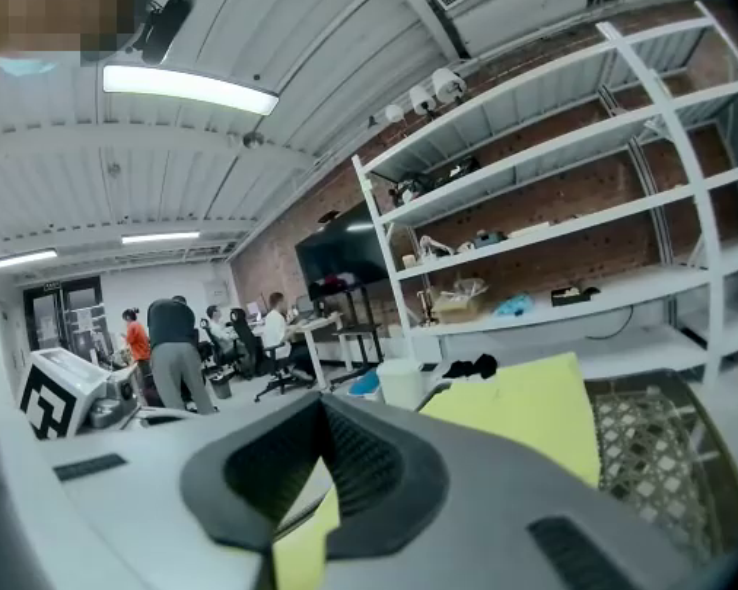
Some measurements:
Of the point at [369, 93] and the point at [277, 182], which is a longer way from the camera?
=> The point at [277, 182] is the more distant one.
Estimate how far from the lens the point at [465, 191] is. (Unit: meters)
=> The camera is 1.38 meters from the point at [465, 191].
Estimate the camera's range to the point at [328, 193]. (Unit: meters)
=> About 2.56 meters from the camera.
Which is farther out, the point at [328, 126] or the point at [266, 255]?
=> The point at [266, 255] is further away.
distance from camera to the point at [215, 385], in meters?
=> The depth is 2.33 meters.
